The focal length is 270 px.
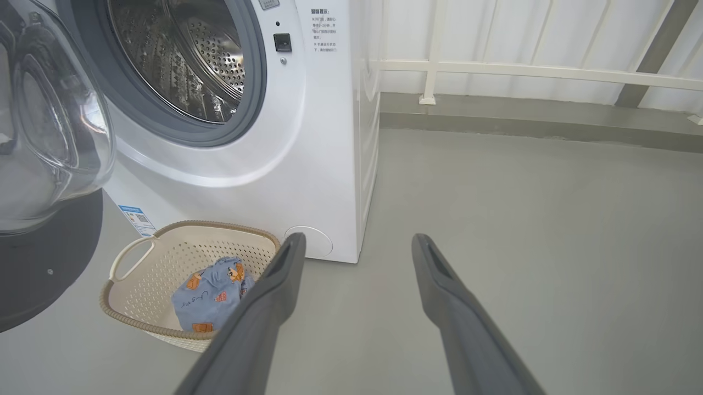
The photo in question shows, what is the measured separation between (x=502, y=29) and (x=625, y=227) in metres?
0.874

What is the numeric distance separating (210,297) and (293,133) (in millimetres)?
322

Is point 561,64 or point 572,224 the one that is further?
point 561,64

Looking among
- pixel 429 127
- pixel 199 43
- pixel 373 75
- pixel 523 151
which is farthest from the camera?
pixel 429 127

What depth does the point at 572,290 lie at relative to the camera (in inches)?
22.72

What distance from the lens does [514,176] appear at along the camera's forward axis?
89.2cm

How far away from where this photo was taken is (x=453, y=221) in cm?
74.8

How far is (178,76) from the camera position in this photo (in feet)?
1.960

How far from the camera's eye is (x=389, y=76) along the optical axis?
126.9 centimetres

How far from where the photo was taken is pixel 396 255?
2.199 ft

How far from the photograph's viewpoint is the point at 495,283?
59.9cm

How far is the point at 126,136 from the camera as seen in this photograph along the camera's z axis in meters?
0.511

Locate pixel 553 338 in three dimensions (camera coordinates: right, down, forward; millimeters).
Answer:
(391, 229, 503)

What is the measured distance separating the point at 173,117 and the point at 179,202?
0.581 feet

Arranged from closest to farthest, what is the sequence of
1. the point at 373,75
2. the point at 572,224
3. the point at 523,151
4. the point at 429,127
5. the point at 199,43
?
the point at 373,75 → the point at 199,43 → the point at 572,224 → the point at 523,151 → the point at 429,127

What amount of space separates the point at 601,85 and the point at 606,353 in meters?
1.261

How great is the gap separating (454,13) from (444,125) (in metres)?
0.436

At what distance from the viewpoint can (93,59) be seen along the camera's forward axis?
42.2 centimetres

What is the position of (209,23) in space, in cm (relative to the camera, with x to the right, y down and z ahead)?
(-34.2, -48.0, 64.9)

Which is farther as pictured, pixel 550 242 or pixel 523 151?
pixel 523 151

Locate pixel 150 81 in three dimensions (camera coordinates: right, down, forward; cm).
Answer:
(-39.5, -27.4, 52.7)

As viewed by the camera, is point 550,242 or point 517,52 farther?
point 517,52

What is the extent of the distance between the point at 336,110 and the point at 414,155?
2.268ft
